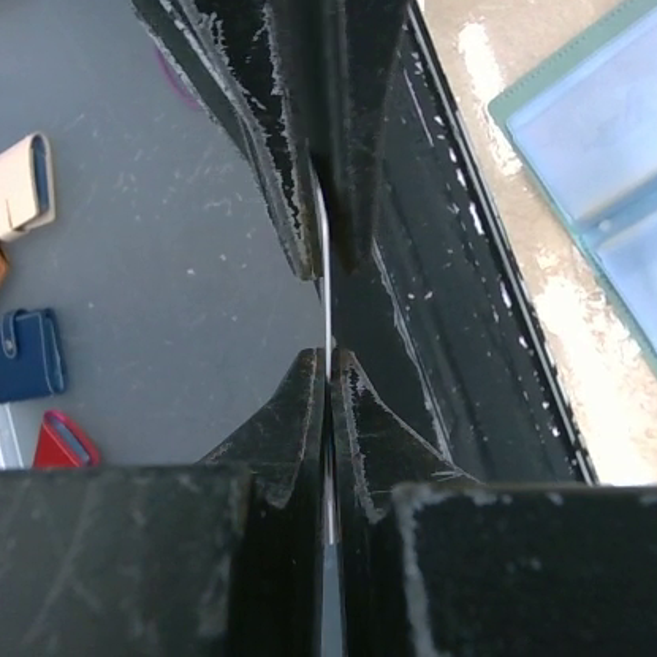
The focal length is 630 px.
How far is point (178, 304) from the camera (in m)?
0.452
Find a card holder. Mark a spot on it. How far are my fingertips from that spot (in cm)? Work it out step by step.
Where the fingertips would meet: at (329, 361), depth ≈ 14.9 cm
Card holder: at (22, 341), depth ≈ 54.2 cm
Ahead = object depth − fingertip depth = 54.2 − 14.9 = 39.3 cm
Right of the fingertips ≈ -27.2 cm
Down from the fingertips ≈ 3.0 cm
Straight-line distance = √(ahead² + right² + down²) = √(39.3² + (-27.2)² + 3.0²) = 47.9 cm
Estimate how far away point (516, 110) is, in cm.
29.6
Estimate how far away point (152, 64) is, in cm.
45.3
